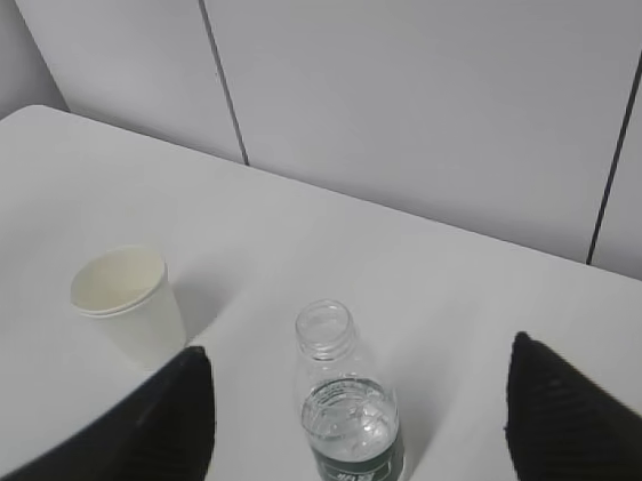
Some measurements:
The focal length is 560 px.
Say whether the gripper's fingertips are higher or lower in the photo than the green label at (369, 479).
Higher.
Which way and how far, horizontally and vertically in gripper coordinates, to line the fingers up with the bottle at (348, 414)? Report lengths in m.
0.004 m left, 0.136 m down.
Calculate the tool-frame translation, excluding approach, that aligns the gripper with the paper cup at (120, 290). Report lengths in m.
0.196 m left, 0.151 m down.
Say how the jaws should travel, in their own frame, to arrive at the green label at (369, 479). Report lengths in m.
0.008 m right, 0.193 m down, 0.154 m forward.
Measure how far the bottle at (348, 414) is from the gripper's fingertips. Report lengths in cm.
20.0 cm.
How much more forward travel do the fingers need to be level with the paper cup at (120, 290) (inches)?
12.7 in.
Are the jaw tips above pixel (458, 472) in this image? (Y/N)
Y.
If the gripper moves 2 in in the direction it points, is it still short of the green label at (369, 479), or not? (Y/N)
Y.
